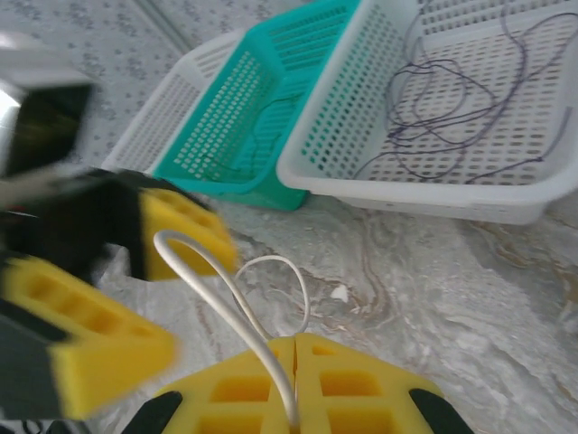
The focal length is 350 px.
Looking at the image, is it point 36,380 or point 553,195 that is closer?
point 36,380

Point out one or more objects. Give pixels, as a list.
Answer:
- white cables (248, 316)
- dark cables (429, 108)

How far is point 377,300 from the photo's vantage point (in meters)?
0.349

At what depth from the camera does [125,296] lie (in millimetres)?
610

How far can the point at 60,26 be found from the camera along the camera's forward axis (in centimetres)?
65.5

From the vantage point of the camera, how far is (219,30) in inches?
29.22

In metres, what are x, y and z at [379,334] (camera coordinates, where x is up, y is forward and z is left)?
(-0.109, 0.330, -0.084)

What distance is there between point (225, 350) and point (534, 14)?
537 mm

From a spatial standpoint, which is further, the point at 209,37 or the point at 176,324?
the point at 209,37

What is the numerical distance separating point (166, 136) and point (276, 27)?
353mm

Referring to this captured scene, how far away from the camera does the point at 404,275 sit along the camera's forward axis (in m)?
0.346

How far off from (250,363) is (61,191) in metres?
0.148

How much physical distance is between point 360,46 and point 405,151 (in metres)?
0.148

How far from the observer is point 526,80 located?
14.68 inches

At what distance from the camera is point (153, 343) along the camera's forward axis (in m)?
0.125

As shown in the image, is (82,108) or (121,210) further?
(121,210)

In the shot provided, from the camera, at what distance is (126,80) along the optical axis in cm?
75.1

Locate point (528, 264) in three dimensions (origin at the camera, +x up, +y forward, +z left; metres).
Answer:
(-0.039, 0.290, -0.198)
